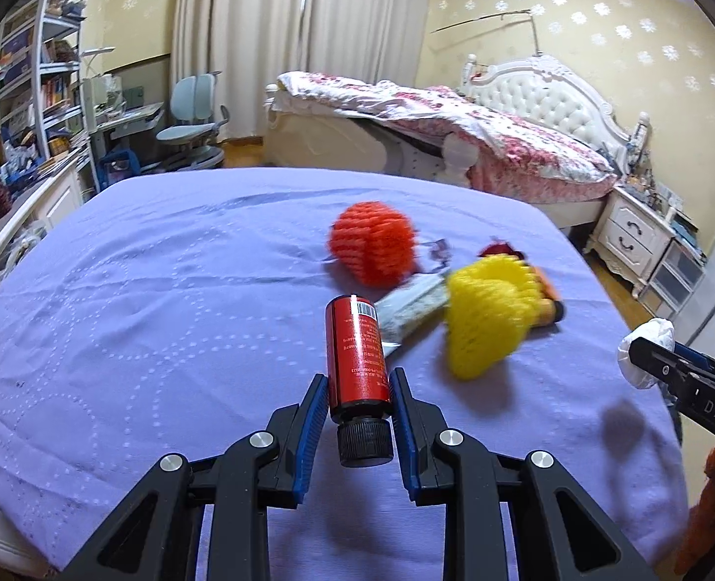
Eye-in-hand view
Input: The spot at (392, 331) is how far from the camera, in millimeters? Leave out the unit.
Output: 178
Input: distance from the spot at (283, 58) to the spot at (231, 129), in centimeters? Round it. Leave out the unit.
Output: 81
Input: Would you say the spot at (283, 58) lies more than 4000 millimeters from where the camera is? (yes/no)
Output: No
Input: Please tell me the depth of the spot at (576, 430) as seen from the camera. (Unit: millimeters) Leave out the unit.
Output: 148
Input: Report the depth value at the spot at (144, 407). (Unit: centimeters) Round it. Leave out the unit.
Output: 14
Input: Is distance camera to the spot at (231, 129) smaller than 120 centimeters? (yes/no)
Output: No
